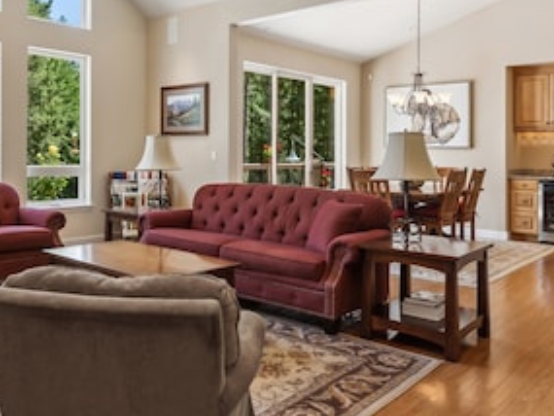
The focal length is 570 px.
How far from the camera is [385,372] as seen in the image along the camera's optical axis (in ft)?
11.1

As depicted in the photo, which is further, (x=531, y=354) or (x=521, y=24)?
(x=521, y=24)

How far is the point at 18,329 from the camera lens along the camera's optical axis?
1.60 metres

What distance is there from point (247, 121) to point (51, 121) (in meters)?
2.83

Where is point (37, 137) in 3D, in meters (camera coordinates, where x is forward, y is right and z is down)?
(6.26, -2.79, -0.82)

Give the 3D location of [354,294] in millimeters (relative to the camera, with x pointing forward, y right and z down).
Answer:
(4074, 480, 558)

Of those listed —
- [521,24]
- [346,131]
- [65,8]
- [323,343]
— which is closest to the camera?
[323,343]

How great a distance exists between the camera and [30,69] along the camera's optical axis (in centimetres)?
609

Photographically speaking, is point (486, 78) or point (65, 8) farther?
point (486, 78)

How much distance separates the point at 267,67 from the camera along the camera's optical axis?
8156mm

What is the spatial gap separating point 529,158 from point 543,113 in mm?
769

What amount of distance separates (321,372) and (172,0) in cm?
514

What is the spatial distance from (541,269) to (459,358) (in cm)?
334

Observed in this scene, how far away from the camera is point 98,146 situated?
6839 mm

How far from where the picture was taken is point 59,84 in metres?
6.45

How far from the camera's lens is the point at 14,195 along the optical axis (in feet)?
16.8

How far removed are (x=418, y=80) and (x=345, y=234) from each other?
488 centimetres

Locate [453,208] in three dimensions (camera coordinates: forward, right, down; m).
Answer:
(6.92, 1.91, -0.03)

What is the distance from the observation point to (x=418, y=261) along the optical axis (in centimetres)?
371

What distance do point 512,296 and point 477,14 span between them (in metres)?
5.02

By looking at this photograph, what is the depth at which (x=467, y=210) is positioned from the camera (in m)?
7.32

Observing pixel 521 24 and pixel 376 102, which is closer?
pixel 521 24

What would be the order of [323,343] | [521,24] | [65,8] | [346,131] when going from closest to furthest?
[323,343] < [65,8] < [521,24] < [346,131]
